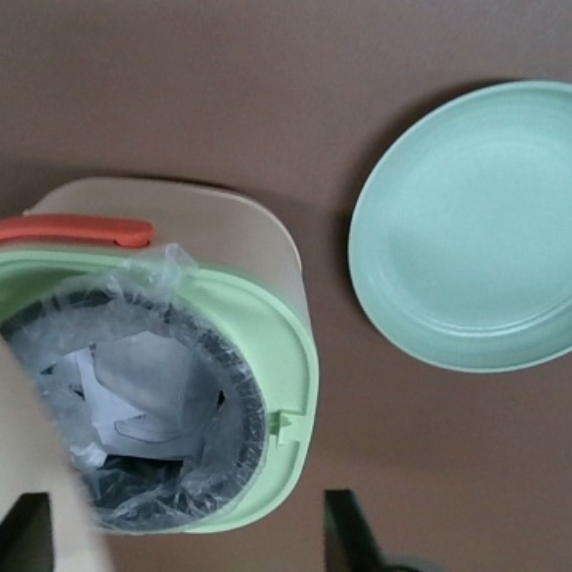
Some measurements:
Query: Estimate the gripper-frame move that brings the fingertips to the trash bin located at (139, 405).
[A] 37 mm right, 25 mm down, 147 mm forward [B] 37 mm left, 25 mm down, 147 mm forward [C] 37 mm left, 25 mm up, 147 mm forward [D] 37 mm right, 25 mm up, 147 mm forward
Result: [B] 37 mm left, 25 mm down, 147 mm forward
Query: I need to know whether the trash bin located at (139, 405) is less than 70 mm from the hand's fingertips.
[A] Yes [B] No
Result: [B] No
